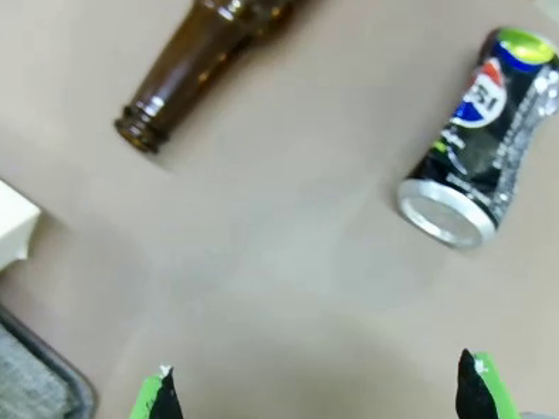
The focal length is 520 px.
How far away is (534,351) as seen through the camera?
0.214m

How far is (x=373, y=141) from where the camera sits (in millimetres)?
234

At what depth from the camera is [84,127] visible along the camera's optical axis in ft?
0.704

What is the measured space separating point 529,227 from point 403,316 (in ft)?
0.266

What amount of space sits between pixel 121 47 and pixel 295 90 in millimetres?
84

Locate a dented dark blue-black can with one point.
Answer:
(481,139)

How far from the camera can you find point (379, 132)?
23.6 cm

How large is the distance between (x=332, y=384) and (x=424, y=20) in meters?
0.192

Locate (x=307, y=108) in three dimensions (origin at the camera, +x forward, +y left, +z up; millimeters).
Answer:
(234, -13, 46)

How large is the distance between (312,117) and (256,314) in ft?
0.303

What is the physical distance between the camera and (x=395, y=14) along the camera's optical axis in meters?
0.258

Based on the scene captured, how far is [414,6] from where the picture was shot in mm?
262

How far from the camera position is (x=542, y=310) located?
220 millimetres

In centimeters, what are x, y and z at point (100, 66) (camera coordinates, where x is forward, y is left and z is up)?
(22.3, 8.2, 6.7)

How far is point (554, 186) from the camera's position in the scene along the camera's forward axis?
0.786 ft
